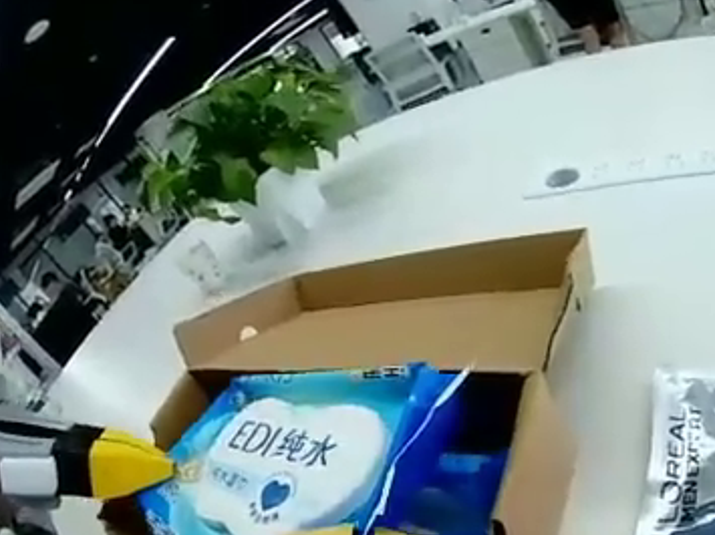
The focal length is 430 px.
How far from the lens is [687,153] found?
33.6 centimetres

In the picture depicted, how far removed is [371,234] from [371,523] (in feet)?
1.597

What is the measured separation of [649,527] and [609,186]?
1.083 ft

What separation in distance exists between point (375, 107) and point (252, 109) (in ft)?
14.319

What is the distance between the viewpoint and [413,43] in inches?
114.93

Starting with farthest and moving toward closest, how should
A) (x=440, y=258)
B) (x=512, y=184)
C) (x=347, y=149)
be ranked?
(x=347, y=149) → (x=512, y=184) → (x=440, y=258)

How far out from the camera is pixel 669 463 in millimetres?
155

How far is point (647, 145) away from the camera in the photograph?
1.273 feet

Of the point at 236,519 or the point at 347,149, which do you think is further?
the point at 347,149

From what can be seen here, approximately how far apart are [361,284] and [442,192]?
232 mm

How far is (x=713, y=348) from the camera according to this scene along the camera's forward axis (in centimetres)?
18.6

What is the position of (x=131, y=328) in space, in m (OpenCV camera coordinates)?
(-0.588, 0.143, 0.990)

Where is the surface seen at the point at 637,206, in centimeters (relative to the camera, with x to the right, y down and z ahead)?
(25.1, -6.5, 32.4)

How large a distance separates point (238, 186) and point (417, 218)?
0.248 metres

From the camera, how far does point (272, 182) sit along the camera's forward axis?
671mm

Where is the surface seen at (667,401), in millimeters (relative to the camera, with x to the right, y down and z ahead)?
(173, 67, 182)

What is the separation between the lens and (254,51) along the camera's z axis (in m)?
5.450

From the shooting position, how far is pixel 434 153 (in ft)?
2.323

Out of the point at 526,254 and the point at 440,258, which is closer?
the point at 526,254

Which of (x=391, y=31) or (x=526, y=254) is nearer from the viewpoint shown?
(x=526, y=254)

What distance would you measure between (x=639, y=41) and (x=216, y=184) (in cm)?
284.5

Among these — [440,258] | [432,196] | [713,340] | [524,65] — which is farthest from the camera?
[524,65]

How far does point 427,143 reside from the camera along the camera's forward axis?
0.773 metres
